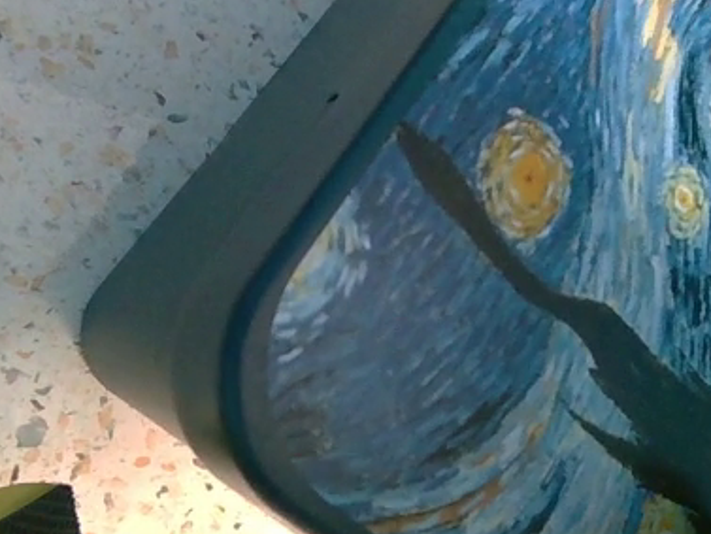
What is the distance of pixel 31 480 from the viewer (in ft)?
0.392

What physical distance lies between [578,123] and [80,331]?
0.087 metres

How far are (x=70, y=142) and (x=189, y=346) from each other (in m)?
0.073

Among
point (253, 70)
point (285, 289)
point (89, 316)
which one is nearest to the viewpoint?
point (285, 289)

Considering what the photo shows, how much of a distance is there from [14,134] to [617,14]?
0.094 m

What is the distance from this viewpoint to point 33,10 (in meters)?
0.122

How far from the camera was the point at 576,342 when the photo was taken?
7.9 centimetres

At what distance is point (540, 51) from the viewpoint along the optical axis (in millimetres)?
77

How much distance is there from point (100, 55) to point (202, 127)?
0.069 feet

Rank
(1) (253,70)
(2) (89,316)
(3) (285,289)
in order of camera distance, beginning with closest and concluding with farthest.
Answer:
1. (3) (285,289)
2. (2) (89,316)
3. (1) (253,70)

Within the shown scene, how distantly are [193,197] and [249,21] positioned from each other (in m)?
0.044

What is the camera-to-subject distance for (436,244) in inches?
2.74

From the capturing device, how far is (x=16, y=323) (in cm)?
11.9

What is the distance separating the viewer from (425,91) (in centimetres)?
7.0

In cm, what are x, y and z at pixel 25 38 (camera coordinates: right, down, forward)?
(-5.4, -3.8, 12.1)

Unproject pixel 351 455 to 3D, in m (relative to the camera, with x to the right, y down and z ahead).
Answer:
(0.000, 0.016, 0.064)

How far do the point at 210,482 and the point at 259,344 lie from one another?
0.272 ft

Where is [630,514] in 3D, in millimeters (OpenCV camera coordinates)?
(31, 28, 82)

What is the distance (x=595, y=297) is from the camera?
0.264 feet

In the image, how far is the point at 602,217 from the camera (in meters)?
0.081

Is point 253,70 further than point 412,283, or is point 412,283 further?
point 253,70

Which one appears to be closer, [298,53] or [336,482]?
[336,482]
